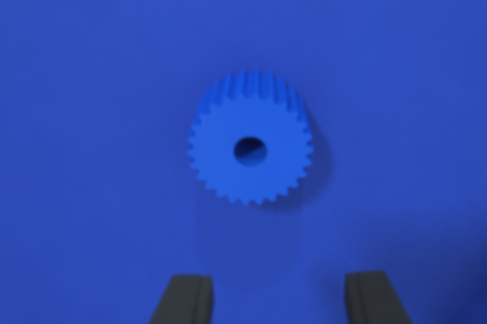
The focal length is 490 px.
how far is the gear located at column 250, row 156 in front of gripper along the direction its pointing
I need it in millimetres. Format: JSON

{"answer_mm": 50}

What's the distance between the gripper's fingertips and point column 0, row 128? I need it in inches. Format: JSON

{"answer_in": 3.8}

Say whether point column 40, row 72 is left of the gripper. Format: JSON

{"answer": true}

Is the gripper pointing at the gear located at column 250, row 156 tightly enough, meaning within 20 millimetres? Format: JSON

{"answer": true}

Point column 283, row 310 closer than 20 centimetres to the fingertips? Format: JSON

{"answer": true}

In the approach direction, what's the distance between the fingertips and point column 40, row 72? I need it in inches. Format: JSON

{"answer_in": 2.5}

